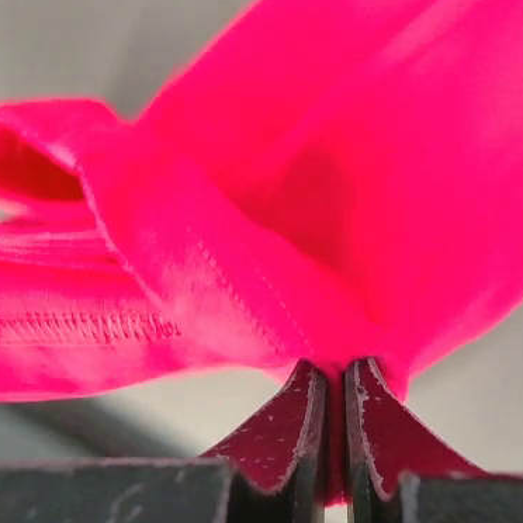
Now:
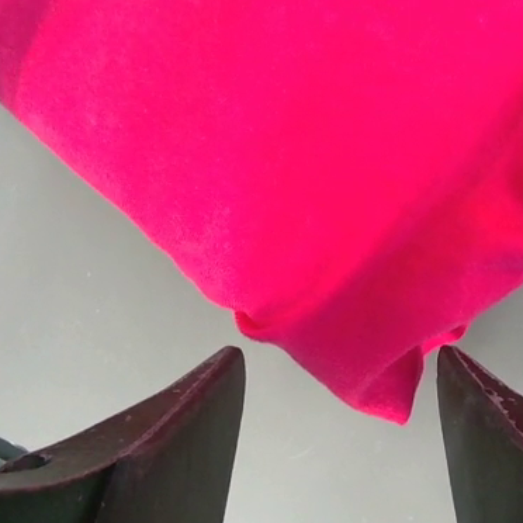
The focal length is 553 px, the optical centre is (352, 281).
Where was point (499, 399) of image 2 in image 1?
on the gripper
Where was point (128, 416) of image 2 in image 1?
on the gripper
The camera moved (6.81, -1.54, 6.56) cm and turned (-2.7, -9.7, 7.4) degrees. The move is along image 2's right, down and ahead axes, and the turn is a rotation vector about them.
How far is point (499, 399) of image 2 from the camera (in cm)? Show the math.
In image 1: it moves with the camera, so can't triangulate
Depth by eye ≈ 10.3 cm
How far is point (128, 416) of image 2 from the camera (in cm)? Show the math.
In image 1: it moves with the camera, so can't triangulate
Depth by eye ≈ 9.4 cm
